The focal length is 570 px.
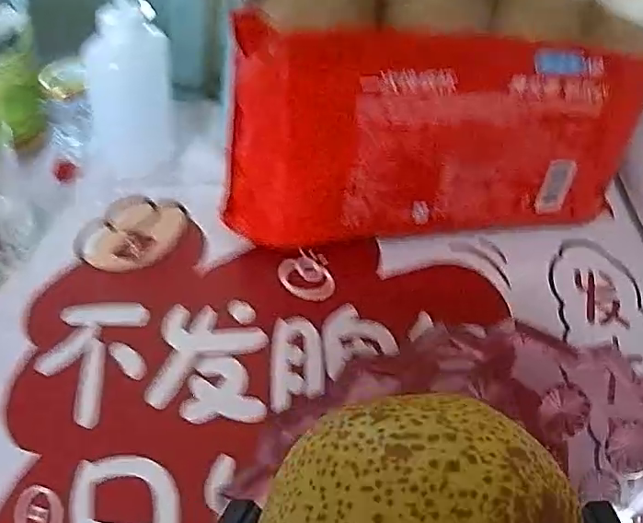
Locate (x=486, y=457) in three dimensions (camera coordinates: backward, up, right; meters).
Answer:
(-0.084, -0.031, 0.026)

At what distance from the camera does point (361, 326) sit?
0.335m

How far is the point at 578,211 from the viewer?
1.299ft

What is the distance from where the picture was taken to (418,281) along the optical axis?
362 millimetres

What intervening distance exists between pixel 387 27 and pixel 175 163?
0.210 m

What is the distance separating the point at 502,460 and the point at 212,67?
47.9cm

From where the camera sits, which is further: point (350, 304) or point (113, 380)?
point (350, 304)

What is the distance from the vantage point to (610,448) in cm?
25.0

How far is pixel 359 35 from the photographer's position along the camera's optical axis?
0.873 feet

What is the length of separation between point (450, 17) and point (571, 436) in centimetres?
23.0

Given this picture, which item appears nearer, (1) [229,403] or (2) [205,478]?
(2) [205,478]

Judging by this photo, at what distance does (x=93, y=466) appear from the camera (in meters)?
0.266

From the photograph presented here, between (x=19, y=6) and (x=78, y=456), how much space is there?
32.6 centimetres

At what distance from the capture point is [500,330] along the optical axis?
0.833 ft

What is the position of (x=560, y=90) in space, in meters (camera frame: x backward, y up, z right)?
(-0.312, 0.109, 0.139)

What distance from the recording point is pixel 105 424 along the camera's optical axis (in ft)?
0.925

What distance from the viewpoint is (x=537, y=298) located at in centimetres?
36.1

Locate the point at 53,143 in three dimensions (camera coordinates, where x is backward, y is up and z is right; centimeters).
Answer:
(-42.6, 10.5, -22.2)

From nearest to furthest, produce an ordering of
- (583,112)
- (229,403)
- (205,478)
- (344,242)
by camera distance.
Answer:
1. (205,478)
2. (229,403)
3. (583,112)
4. (344,242)

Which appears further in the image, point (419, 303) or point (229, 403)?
point (419, 303)

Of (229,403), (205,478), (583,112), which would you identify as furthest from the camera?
(583,112)

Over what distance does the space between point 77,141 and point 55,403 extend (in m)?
0.223

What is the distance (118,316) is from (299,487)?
10.48 inches
